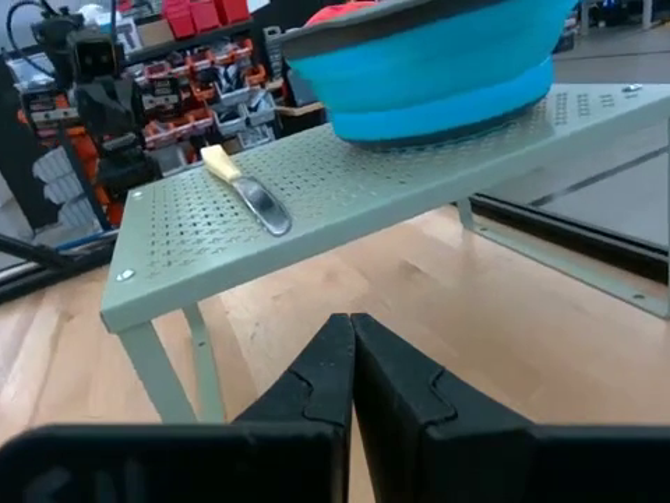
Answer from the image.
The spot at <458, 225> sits 52.0 cm from the camera.
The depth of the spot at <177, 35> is 231.0 cm.
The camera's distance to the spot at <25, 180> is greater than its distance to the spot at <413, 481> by 348.2 cm.
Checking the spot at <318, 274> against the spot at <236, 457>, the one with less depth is the spot at <236, 457>.
